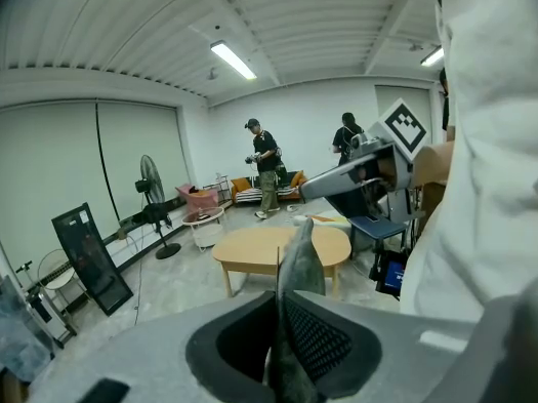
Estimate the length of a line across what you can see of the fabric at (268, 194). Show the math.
Physical size ~ 70.9 cm
Edge pixels: (267, 171), (270, 208)
Size in the image = sqrt((270 - 267)**2 + (208 - 171)**2) = 37 px
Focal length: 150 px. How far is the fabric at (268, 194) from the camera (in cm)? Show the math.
Depth = focal length * physical size / size in the image = 150 * 70.9 / 37 = 287.4 cm
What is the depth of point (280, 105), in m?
3.201
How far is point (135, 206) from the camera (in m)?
2.154
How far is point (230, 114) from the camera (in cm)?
354.5
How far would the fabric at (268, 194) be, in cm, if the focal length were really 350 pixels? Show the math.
Depth = focal length * physical size / size in the image = 350 * 70.9 / 37 = 670.7 cm
